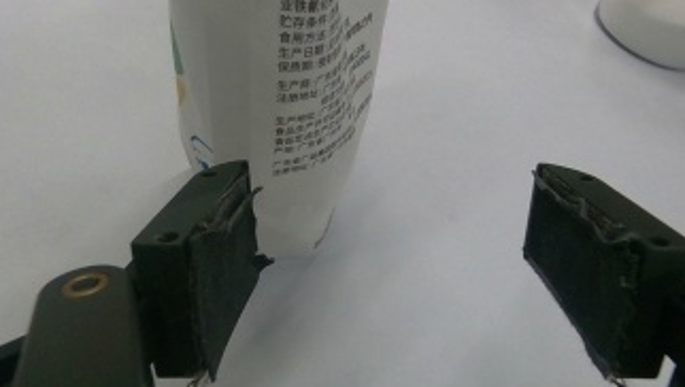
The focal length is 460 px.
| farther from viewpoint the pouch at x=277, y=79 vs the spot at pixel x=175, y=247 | the pouch at x=277, y=79 |
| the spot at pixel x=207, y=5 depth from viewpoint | 3 in |
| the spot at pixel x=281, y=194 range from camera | 4 in |
